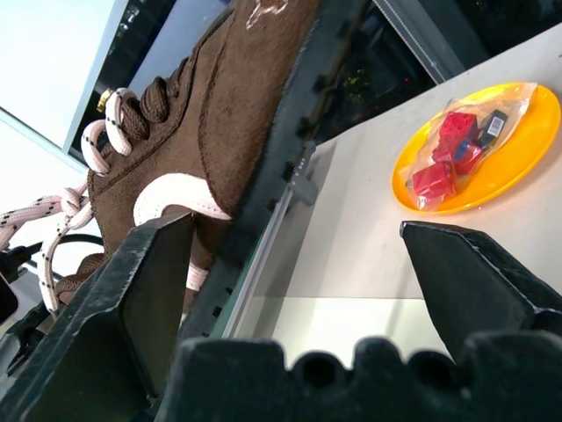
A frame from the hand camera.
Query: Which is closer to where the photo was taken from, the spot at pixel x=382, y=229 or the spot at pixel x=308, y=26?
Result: The spot at pixel x=308, y=26
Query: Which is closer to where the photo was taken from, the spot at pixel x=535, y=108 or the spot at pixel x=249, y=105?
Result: The spot at pixel x=249, y=105
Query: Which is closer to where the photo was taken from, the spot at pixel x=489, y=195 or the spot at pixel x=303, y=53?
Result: The spot at pixel x=303, y=53
